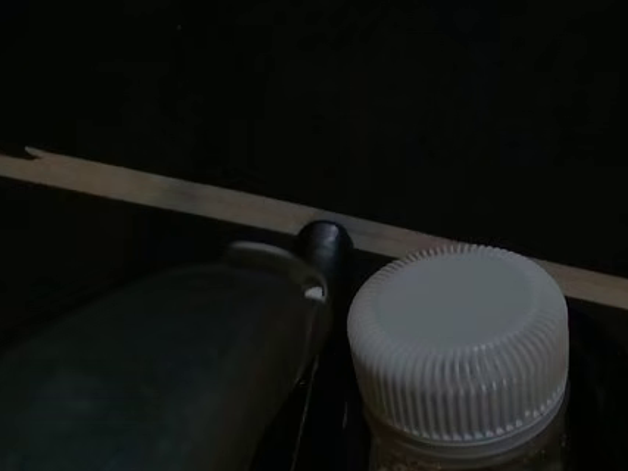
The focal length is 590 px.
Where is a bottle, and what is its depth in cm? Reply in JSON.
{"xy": [459, 384], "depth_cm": 6.7}
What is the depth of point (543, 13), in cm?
62.0
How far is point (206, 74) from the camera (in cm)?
60.2
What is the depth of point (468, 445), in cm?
6.9
